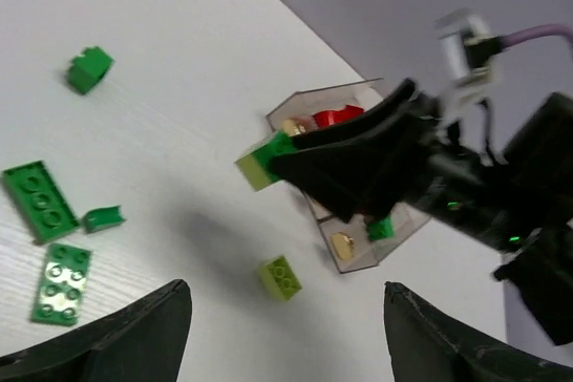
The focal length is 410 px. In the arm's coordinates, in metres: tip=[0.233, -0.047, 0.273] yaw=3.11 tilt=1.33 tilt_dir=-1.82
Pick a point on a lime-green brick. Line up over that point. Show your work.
Lime-green brick: at (253, 164)
Spot straight below the gripper: (78, 349)
Gap right in the picture: about 0.071 m
Gap up in the picture: about 0.141 m
Picture right, in the arm's axes = (cos(yaw), sin(yaw)) = (cos(3.11), sin(3.11)) = (-1.000, 0.032)
Picture up, in the arm's axes = (-sin(yaw), cos(yaw)) = (-0.032, -1.000)
Move = gap right * picture right + gap up * picture up = 0.071 * (-1.000, 0.032) + 0.141 * (-0.032, -1.000) = (-0.076, -0.139) m
Target = tip + move = (0.233, -0.047) + (-0.076, -0.139) = (0.157, -0.186) m
Length of the move = sqrt((-0.076)^2 + (-0.139)^2) = 0.158 m
Lined up before the move (within 0.02 m)? 0.158 >= 0.02, so no
